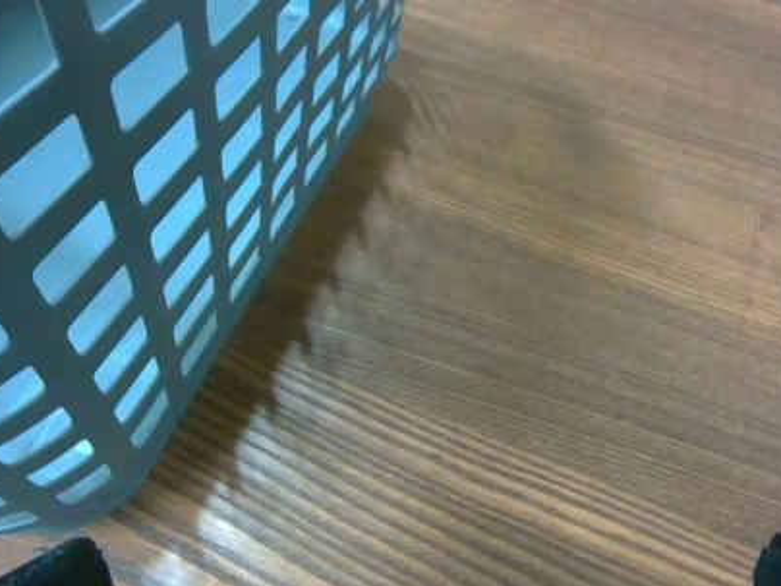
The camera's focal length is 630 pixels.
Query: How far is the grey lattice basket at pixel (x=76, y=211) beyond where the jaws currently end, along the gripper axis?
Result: 0.060 m
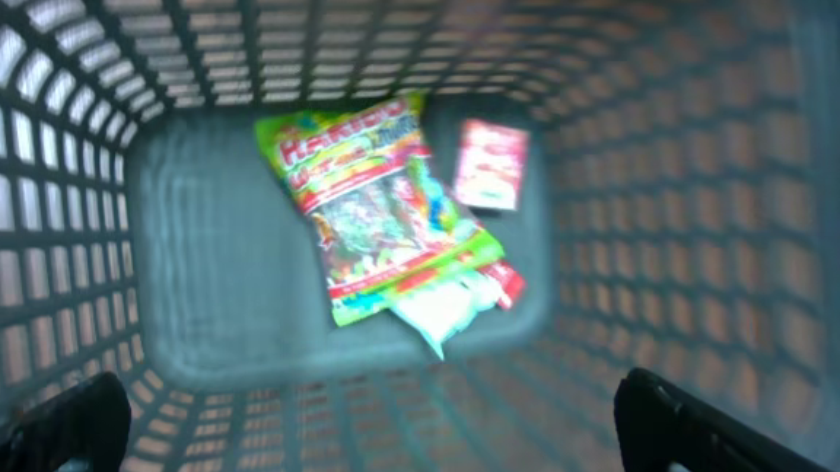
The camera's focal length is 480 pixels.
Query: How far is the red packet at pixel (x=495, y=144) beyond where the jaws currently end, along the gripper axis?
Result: 0.332 m
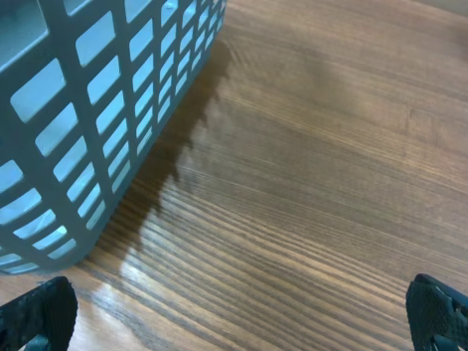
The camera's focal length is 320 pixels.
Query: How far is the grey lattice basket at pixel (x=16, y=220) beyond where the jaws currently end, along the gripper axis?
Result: 0.051 m
